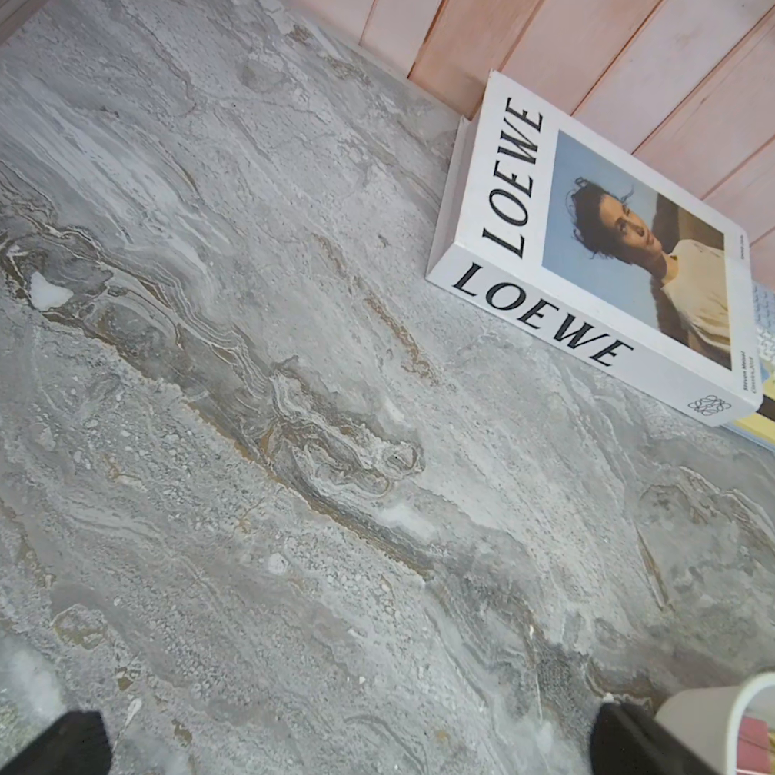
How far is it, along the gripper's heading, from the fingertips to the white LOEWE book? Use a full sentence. Ignoring sideways offset, the white LOEWE book is ahead of the fingertips along the gripper's axis by 32.1 centimetres.
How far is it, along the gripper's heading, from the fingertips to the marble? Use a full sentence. Ignoring sideways offset, the marble is ahead of the fingertips along the gripper's axis by 16.4 centimetres.
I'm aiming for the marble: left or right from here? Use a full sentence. To bring the tool in line with the marble, nudge it left.
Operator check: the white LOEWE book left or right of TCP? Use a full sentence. Horizontally, the white LOEWE book is offset from the gripper to the right.
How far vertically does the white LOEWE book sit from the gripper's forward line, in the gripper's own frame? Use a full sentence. Aligning the fingers with the white LOEWE book, as seen in the wrist camera, takes a vertical move of 3.4 centimetres up.
